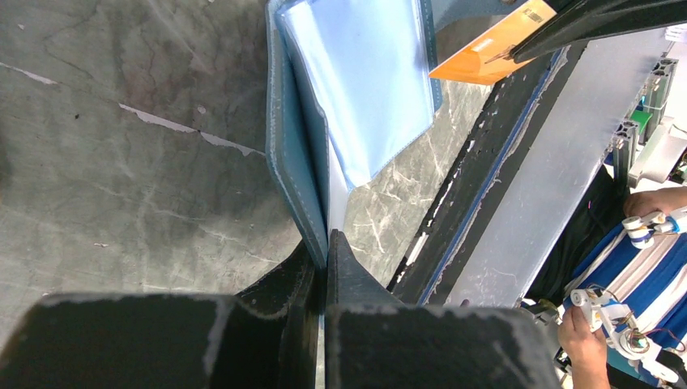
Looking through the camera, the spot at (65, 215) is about 4.4 inches away.
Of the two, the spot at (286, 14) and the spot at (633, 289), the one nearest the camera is the spot at (286, 14).
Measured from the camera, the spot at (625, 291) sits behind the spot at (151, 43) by 30.1 inches.
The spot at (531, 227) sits 19.6 inches from the camera.
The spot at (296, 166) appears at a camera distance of 3.9 inches.
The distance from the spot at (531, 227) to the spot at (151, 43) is 20.5 inches.
